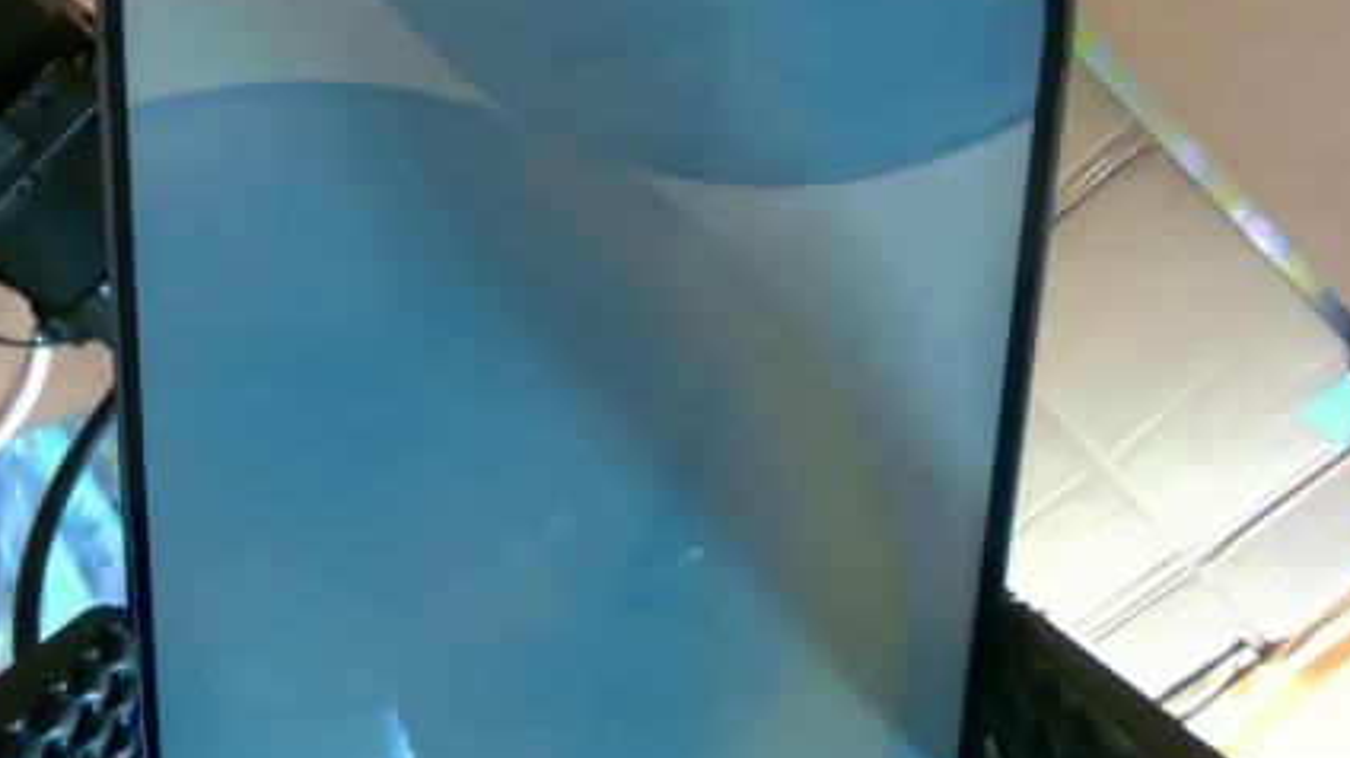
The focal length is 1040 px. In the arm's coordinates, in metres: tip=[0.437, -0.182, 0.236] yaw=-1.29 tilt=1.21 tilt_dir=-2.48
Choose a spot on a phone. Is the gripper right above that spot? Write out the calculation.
Phone: at (584, 141)
Going straight down, the gripper lands at: (517, 667)
Gap right in the image ~ 0.035 m
Gap up in the image ~ 0.018 m
Image right, in the arm's axes = (cos(yaw), sin(yaw)) = (cos(-1.29), sin(-1.29)) = (0.277, -0.961)
Image up, in the arm's axes = (-sin(yaw), cos(yaw)) = (0.961, 0.277)
Move = gap right * image right + gap up * image up = 0.035 * (0.277, -0.961) + 0.018 * (0.961, 0.277) = (0.027, -0.029) m
New position = tip + move = (0.437, -0.182) + (0.027, -0.029) = (0.464, -0.211) m
Length of the move = sqrt(0.027**2 + (-0.029)**2) = 0.040 m
Lined up (within 0.02 m)? 0.040 >= 0.02, so no
